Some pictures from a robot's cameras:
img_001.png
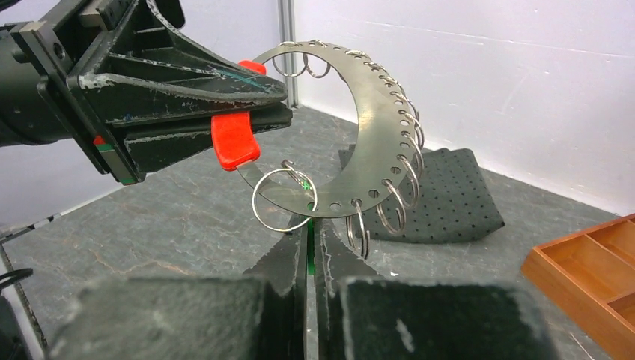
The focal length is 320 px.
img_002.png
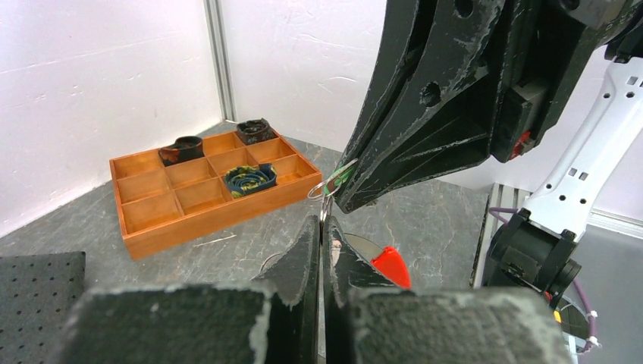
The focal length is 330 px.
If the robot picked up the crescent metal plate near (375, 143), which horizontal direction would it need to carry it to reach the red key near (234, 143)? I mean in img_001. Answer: Left.
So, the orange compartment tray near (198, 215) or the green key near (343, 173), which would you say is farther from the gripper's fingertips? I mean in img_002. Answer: The orange compartment tray.
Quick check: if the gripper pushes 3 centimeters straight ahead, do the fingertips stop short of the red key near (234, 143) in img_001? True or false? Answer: False.
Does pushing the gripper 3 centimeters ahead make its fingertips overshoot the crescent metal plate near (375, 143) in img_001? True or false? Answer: True.
